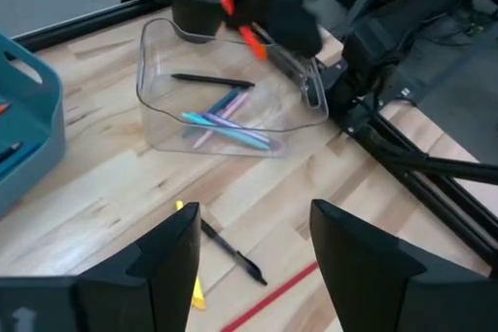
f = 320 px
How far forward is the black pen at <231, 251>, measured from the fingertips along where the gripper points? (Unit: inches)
9.8in along the approach axis.
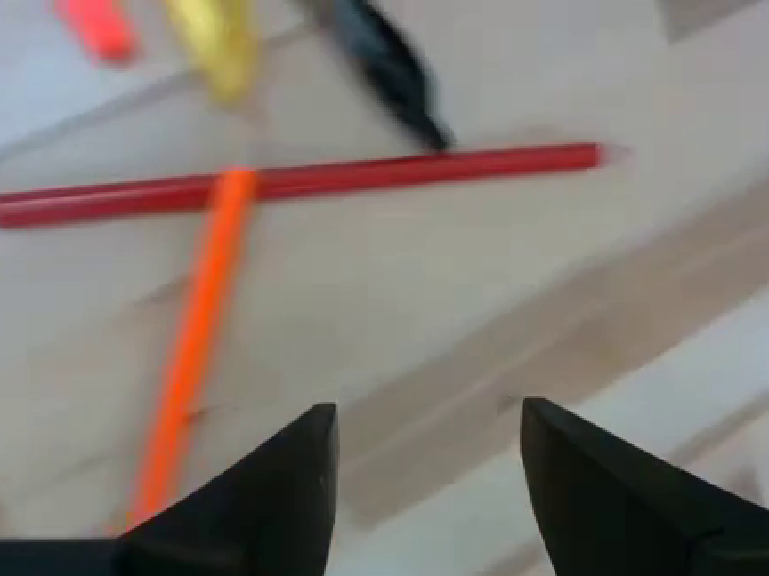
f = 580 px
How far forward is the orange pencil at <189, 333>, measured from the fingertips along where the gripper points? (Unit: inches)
1.6in along the approach axis.
